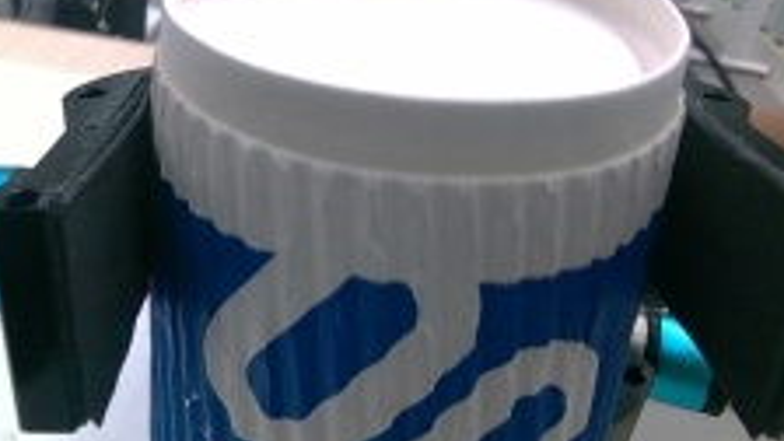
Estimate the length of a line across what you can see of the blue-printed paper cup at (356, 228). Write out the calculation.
Physical size ≈ 5.1 cm
Edges: (170, 225), (650, 233)
Size in pixels = √((650 - 170)² + (233 - 225)²) = 480 px
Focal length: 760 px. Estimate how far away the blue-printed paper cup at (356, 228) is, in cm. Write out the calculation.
Distance from the camera = focal length · physical size / size in pixels = 760 · 5.1 / 480 = 8.1 cm
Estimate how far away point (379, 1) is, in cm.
9.7
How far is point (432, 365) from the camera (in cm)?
7.3
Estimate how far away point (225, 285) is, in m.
0.077
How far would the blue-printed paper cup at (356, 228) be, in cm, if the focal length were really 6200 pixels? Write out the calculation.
Distance from the camera = focal length · physical size / size in pixels = 6200 · 5.1 / 480 = 65.9 cm
